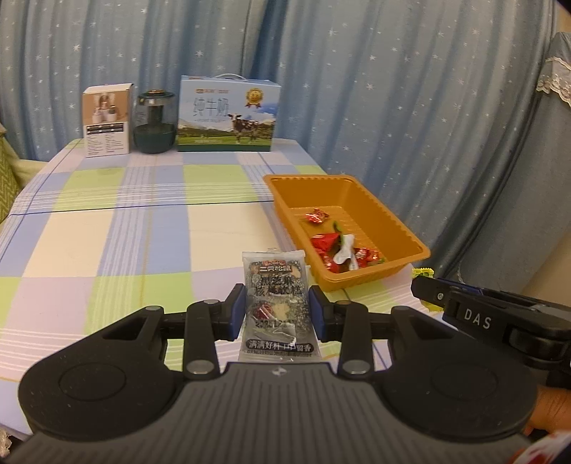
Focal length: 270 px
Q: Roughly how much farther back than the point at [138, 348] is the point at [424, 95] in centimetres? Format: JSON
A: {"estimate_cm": 81.3}
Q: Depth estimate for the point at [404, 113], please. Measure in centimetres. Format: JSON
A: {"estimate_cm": 94.0}
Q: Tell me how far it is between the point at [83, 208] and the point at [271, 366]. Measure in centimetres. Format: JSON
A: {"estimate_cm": 53.4}
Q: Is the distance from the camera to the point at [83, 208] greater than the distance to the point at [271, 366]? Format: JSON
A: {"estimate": true}
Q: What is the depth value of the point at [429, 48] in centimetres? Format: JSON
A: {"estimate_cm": 74.7}
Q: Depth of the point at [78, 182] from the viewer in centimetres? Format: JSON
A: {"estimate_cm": 48.9}
